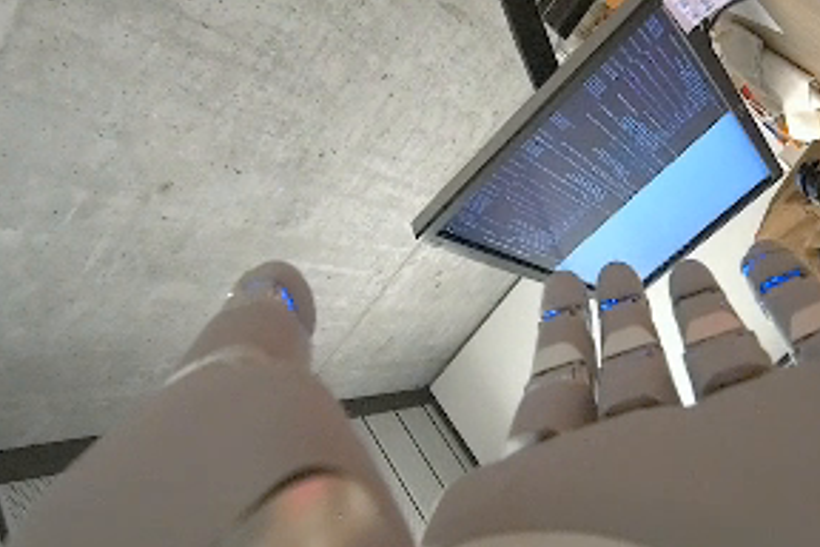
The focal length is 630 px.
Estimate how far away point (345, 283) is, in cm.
180.5
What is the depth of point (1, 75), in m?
0.912
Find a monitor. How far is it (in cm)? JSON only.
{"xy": [624, 163], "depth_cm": 82.7}
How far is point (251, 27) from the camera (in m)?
1.100
